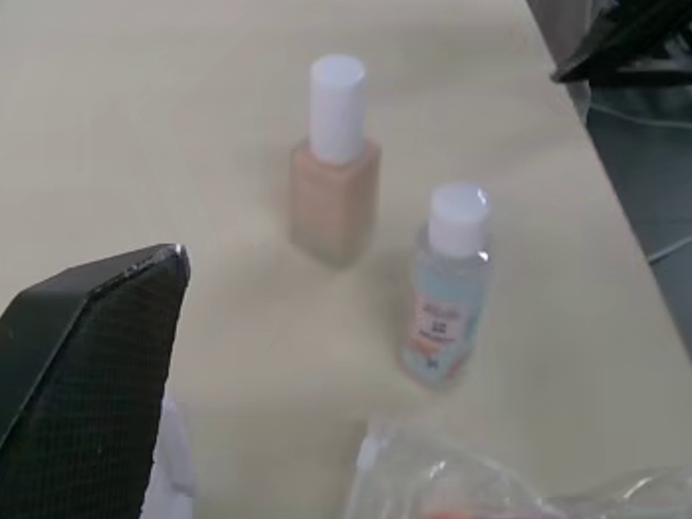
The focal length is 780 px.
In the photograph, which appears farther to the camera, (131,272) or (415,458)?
(415,458)

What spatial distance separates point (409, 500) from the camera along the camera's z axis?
31.8 centimetres

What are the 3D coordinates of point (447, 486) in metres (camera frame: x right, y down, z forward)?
(0.041, 0.092, 0.323)

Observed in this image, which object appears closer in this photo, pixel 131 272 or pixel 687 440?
pixel 131 272

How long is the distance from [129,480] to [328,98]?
0.274m

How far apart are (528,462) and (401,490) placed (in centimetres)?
5.6

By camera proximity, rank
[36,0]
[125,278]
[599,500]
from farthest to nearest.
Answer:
[36,0], [599,500], [125,278]

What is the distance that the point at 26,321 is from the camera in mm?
73

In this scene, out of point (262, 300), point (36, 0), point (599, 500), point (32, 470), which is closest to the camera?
point (32, 470)

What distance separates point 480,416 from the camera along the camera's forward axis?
1.134 ft

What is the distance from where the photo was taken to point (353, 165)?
360 millimetres

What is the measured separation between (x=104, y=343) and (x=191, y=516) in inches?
9.94

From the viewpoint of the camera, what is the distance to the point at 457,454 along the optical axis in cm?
33.3

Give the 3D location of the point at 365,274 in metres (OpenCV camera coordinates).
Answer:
(0.010, 0.007, 0.401)

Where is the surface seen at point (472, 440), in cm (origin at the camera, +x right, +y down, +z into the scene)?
(5.4, 7.7, 33.8)

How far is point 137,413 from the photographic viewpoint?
0.086m

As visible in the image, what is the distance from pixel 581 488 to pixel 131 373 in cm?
27.9

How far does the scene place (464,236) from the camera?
0.290 m

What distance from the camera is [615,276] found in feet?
1.327

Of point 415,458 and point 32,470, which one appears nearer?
point 32,470

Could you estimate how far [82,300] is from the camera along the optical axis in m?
0.076
